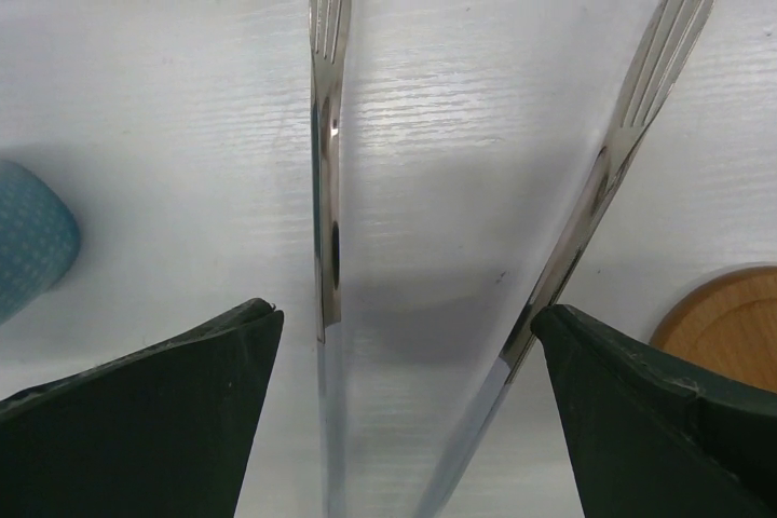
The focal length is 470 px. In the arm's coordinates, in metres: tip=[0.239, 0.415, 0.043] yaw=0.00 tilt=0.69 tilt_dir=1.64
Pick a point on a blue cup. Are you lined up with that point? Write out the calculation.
Blue cup: at (19, 221)
Where the gripper would land, going straight down: (416, 290)
Gap right in the picture ≈ -0.127 m
Gap up in the picture ≈ 0.028 m
Picture right, in the arm's axes = (cos(yaw), sin(yaw)) = (cos(0.00), sin(0.00)) = (1.000, 0.000)
Picture up, in the arm's axes = (-sin(yaw), cos(yaw)) = (0.000, 1.000)
Move = gap right * picture right + gap up * picture up = -0.127 * (1.000, 0.000) + 0.028 * (0.000, 1.000) = (-0.127, 0.028) m
New position = tip + move = (0.239, 0.415) + (-0.127, 0.028) = (0.112, 0.443) m
Length of the move = sqrt((-0.127)^2 + 0.028^2) = 0.130 m
Lined up (within 0.02 m)? 0.130 >= 0.02, so no
